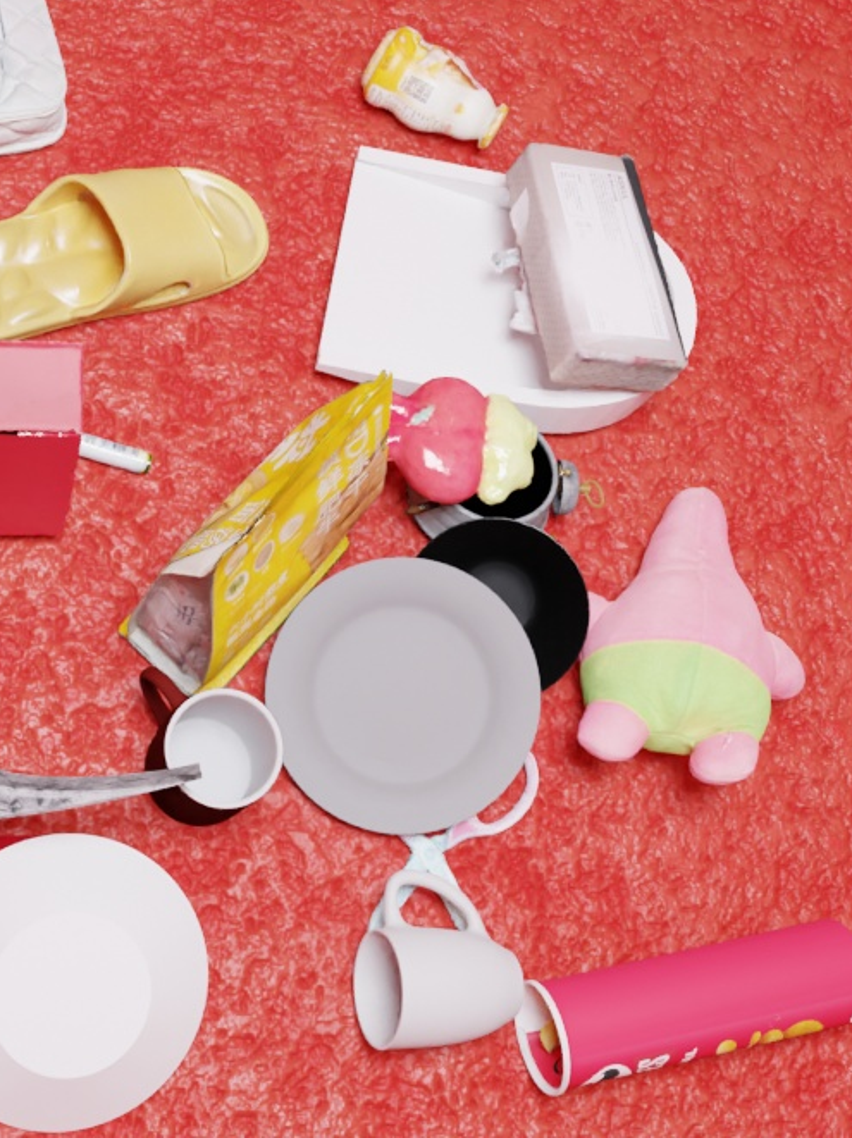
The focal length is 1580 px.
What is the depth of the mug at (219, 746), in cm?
98.1
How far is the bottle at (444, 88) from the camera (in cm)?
118.2
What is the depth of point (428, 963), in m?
0.947
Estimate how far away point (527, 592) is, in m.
1.034
